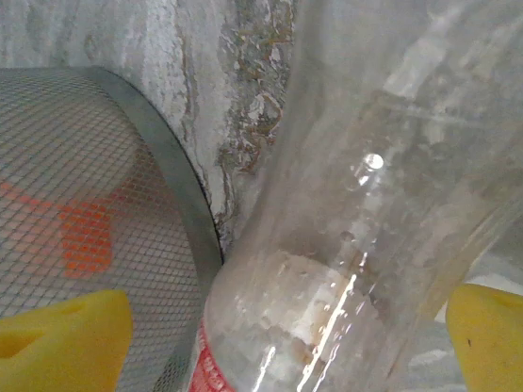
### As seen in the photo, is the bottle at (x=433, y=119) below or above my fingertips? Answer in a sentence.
In the photo, the bottle at (x=433, y=119) is above the fingertips.

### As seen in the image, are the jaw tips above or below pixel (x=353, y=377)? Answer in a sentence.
The jaw tips appear above pixel (x=353, y=377) in the image.

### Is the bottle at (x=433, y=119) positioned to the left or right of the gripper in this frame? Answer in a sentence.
The bottle is positioned to the gripper's right.

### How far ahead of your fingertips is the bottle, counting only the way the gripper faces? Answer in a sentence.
Along the tool axis, the bottle sits beyond the tool tip by 3.4 cm.

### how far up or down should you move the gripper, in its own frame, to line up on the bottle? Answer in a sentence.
In the wrist camera image, the vertical offset of the bottle from the gripper's pointing line is 3.8 cm up.

